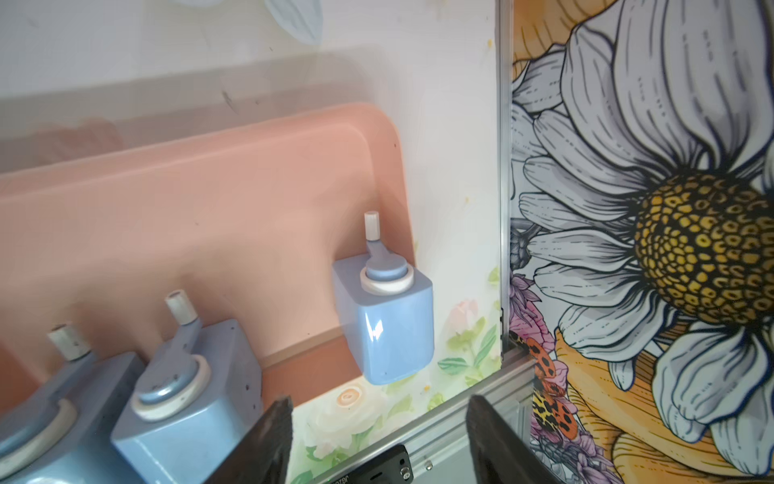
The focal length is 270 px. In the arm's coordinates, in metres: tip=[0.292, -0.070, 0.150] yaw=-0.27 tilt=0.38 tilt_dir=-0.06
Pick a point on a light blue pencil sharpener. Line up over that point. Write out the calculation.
Light blue pencil sharpener: pixel (383, 289)
Where the gripper would land: (319, 252)
Offset right in the image ~ 0.029 m
Offset up in the image ~ 0.000 m
Image right, in the arm's axes = (cos(yaw), sin(yaw)) = (cos(-0.27), sin(-0.27)) = (0.964, -0.267)
Image up, in the arm's axes = (-sin(yaw), cos(yaw)) = (0.267, 0.964)
Move = offset right * image right + offset up * image up = 0.029 * (0.964, -0.267) + 0.000 * (0.267, 0.964) = (0.028, -0.008) m
Target = tip + move = (0.292, -0.070) + (0.028, -0.008) = (0.320, -0.078) m
Distance to move = sqrt(0.028**2 + (-0.008)**2) = 0.029 m
Lined up already (within 0.02 m)? 0.029 >= 0.02, so no
